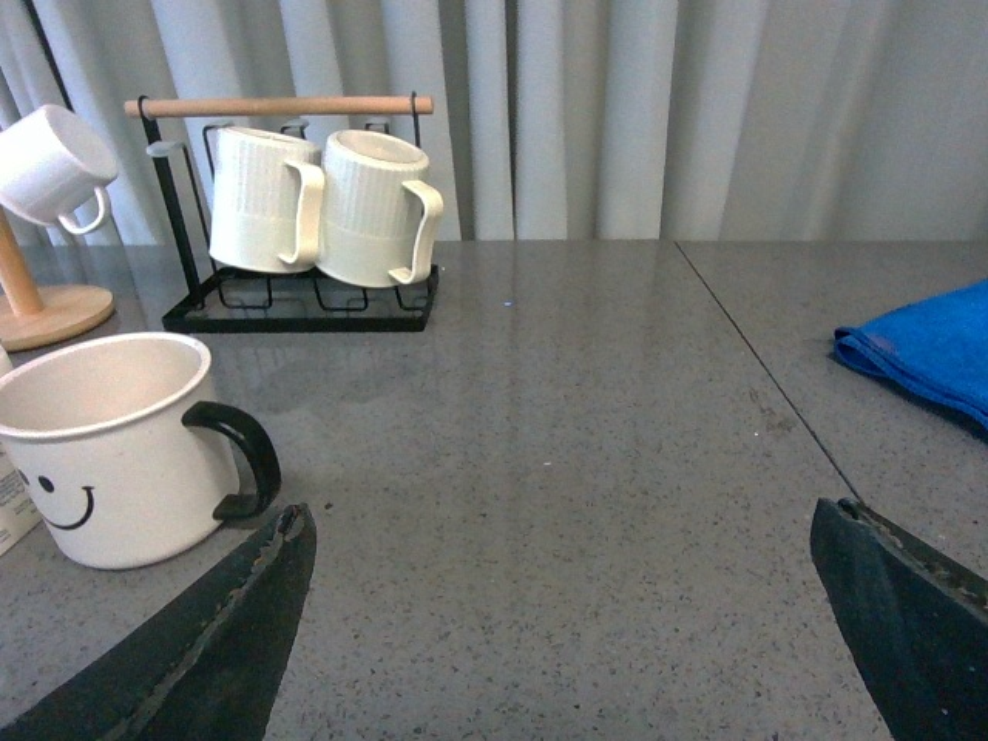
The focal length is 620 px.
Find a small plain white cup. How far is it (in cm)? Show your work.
Pixel: (56, 162)
Edges: (58, 107), (58, 223)
Size in pixels = 223 − 107 = 116 px
Physical size ≈ 9.0 cm
Distance from the camera = focal length × physical size / size in pixels = 620 × 9.0 / 116 = 48.1 cm
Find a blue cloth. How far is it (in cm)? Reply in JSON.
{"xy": [928, 346], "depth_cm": 43.1}
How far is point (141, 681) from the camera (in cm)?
6.3
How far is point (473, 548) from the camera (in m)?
0.305
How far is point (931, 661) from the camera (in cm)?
7.6
